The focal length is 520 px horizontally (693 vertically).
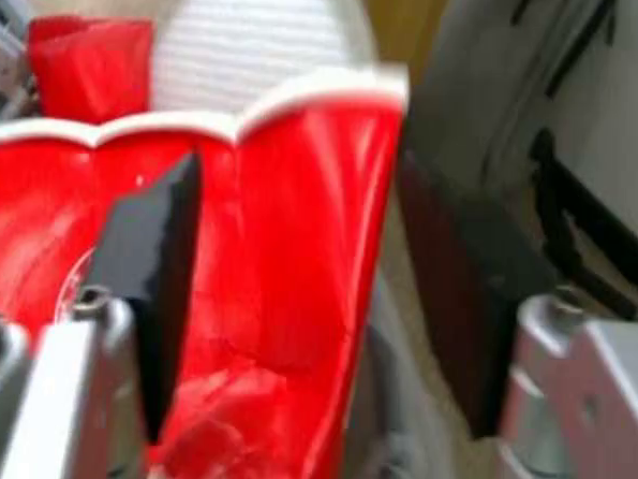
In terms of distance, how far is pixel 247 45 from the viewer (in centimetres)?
16.4

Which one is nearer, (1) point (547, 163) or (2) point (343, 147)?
(2) point (343, 147)

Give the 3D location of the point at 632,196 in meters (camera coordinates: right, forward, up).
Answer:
(0.495, 0.885, 0.054)

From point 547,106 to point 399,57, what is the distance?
0.225m

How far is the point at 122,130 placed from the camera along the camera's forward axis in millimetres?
156

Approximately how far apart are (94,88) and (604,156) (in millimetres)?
914

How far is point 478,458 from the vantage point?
604 millimetres

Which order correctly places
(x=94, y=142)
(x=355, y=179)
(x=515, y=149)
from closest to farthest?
(x=355, y=179), (x=94, y=142), (x=515, y=149)

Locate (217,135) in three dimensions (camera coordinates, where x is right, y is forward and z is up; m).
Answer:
(-0.030, 0.149, 0.023)

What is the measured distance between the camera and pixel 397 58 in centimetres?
76.7

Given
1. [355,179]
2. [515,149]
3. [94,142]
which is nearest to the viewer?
[355,179]

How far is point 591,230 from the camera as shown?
0.926 metres

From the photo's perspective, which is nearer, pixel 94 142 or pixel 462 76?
pixel 94 142

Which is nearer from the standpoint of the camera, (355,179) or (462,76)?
(355,179)

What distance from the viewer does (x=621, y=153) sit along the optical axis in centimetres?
88.6

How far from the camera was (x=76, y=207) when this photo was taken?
150mm

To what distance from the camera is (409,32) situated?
0.755 m

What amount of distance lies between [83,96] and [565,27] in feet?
2.495

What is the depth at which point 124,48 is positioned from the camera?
0.179 m

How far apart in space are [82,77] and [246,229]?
0.083m

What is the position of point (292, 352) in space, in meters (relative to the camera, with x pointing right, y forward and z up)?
(-0.007, 0.125, -0.020)

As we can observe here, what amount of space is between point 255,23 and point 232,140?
35 millimetres

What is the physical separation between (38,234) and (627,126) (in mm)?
930
